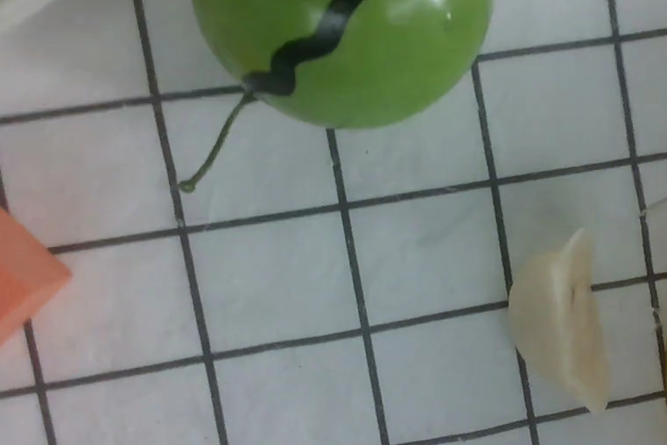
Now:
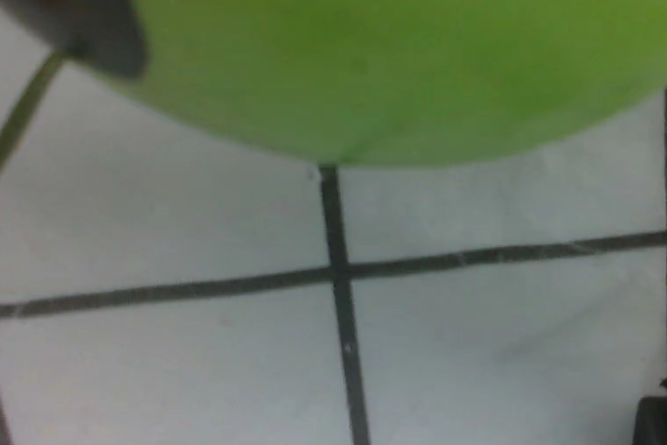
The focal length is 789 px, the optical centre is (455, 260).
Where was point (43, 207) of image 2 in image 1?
[219, 192]
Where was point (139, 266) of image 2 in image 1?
[258, 215]
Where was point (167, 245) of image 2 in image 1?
[269, 205]
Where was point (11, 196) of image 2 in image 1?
[207, 188]
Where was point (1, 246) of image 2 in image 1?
[202, 209]
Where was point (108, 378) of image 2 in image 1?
[245, 266]
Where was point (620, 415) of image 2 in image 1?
[477, 277]
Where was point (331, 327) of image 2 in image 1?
[340, 239]
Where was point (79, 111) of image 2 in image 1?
[233, 152]
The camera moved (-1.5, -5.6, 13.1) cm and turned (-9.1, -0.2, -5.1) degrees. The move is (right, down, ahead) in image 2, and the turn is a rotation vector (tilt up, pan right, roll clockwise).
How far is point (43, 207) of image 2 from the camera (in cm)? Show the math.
Same point in image 1: (219, 192)
Lens distortion: small
Corrected for the turn = (219, 192) rotated by (9.1, 0.2, 5.1) degrees = (228, 42)
Shift in x = 228 − 43 = 185 px
Pixels from centre = 228 − 455 = -227 px
Depth = (focal length × move right − pixels from centre × move ahead) ÷ shift = (789 × (-1.5) − (-227) × 13.1) ÷ 185 = (-1183.5 − (-2973.7)) ÷ 185 = 1790.2 ÷ 185 = 9.7 cm
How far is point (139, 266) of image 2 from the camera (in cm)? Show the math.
Same point in image 1: (258, 215)
Lens distortion: small
Corrected for the turn = (258, 215) rotated by (9.1, 0.2, 5.1) degrees = (267, 69)
Shift in y = 69 − 266 = -197 px
Pixels from centre = 69 − 260 = -191 px
Depth = (focal length × move down − pixels from centre × move ahead) ÷ shift = (789 × (-5.6) − (-191) × 13.1) ÷ (-197) = (-4418.4 − (-2502.1)) ÷ (-197) = -1916.3 ÷ (-197) = 9.7 cm
